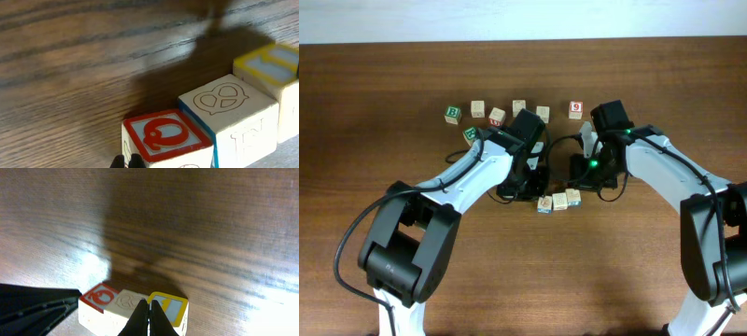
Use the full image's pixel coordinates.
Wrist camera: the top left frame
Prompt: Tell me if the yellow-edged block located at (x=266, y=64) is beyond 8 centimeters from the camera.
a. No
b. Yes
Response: b

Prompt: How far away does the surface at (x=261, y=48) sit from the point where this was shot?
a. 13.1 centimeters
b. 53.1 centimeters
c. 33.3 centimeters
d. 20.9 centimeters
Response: a

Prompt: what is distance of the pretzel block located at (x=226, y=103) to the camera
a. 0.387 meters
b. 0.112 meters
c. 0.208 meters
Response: b

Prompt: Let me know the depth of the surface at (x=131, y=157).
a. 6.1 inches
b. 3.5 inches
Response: b

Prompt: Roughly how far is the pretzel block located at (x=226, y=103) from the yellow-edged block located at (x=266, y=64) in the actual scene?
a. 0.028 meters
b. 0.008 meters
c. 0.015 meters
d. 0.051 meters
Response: a

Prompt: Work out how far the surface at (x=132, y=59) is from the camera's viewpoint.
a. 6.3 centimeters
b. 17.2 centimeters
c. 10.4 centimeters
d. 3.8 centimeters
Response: c

